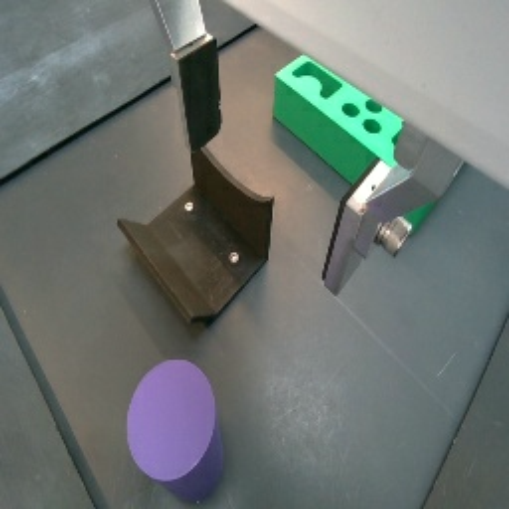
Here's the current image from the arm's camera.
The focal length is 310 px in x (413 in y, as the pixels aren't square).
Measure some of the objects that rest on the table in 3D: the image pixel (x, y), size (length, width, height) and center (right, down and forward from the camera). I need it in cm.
1. purple cylinder: [173, 438], [5.0, 4.8, 10.1], [-4.8, 9.9, 21.4] cm
2. black plastic bracket: [211, 241], [11.9, 10.5, 6.0], [-6.2, -1.5, 31.9] cm

